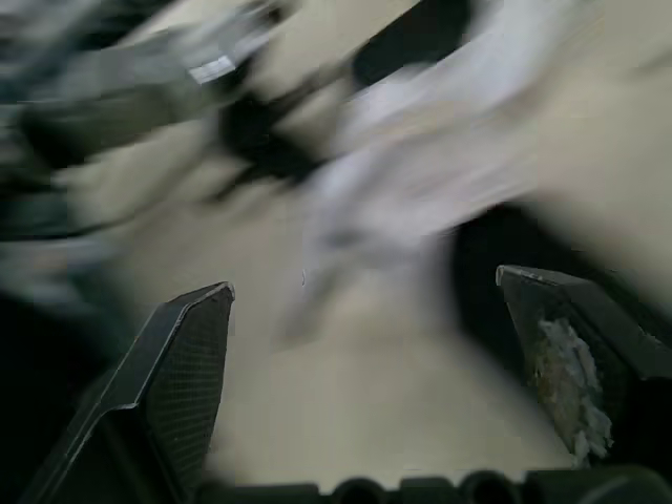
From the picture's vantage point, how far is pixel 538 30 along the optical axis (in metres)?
0.289

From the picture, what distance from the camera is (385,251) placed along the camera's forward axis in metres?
0.253

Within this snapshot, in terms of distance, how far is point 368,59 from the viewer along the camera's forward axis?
0.331 meters

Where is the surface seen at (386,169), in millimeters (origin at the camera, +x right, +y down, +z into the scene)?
(34, -59, 287)

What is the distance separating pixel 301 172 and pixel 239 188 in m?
0.056

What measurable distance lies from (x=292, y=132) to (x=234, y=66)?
0.066 m

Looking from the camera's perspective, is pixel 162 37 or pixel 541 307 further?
pixel 162 37

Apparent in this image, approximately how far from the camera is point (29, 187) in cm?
33.2

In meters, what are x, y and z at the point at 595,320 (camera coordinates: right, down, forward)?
(0.043, 0.011, 0.068)

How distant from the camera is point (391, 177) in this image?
282 mm

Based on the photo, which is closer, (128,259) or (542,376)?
(542,376)

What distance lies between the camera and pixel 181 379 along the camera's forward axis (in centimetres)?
7.1

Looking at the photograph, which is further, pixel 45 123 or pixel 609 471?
pixel 45 123

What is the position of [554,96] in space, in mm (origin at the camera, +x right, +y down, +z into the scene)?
(143, -104, 269)

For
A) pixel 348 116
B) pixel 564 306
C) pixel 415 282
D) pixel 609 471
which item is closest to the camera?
pixel 609 471

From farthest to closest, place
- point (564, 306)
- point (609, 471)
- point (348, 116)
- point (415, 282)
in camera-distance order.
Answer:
point (348, 116) → point (415, 282) → point (564, 306) → point (609, 471)

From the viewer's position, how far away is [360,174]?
29.3cm

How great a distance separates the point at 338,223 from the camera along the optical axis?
0.917ft

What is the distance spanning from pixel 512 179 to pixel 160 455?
9.45 inches

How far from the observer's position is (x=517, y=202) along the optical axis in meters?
0.238

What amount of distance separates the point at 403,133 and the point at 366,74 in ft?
0.216

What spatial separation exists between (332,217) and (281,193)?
0.176 ft

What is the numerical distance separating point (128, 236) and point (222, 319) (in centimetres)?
30.4
